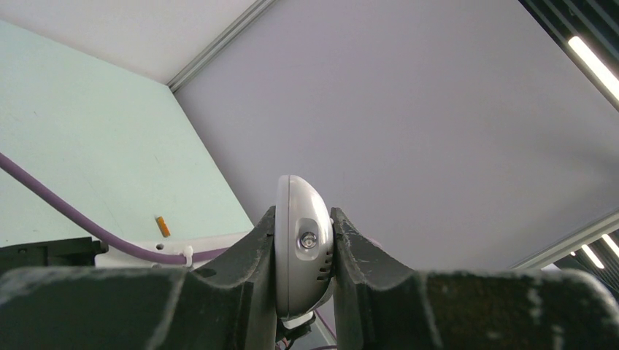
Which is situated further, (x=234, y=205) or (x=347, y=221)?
(x=234, y=205)

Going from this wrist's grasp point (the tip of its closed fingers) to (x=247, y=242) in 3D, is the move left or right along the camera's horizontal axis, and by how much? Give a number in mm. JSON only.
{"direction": "left", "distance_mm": 19}

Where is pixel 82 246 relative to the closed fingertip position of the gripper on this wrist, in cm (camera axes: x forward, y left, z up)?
(6.3, 15.5, -3.0)

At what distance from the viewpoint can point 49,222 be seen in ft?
1.454

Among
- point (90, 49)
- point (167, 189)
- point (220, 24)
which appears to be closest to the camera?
point (167, 189)

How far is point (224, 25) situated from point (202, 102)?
252 mm

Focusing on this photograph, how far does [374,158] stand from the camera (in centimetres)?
89.4

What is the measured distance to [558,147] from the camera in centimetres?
77.4

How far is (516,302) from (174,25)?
1011mm

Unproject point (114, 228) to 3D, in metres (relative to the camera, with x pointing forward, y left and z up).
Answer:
(0.526, 0.334, -0.090)

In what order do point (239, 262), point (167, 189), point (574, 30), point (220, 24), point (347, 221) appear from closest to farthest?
1. point (239, 262)
2. point (347, 221)
3. point (167, 189)
4. point (220, 24)
5. point (574, 30)

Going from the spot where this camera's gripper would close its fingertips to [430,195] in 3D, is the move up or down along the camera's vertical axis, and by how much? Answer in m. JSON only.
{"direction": "down", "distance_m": 0.036}

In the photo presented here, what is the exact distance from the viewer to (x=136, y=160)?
0.677m

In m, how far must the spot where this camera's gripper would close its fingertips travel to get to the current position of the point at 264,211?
0.850

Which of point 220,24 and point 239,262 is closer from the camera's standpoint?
point 239,262

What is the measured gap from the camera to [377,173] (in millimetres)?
891

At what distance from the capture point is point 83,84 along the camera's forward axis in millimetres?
684

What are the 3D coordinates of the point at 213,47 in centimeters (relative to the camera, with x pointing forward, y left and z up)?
(100.9, 31.8, 41.3)

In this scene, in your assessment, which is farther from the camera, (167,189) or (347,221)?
(167,189)

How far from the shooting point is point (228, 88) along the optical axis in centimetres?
101.9

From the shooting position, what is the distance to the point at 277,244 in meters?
0.098

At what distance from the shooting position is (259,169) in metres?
0.987

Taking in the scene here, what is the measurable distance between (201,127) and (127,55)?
29.2cm

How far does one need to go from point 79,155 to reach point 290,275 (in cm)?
62.0

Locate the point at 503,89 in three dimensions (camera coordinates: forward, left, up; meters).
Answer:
(0.805, -0.494, 0.223)

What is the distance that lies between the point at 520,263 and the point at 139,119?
102.9 centimetres

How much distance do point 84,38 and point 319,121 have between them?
2.017 feet
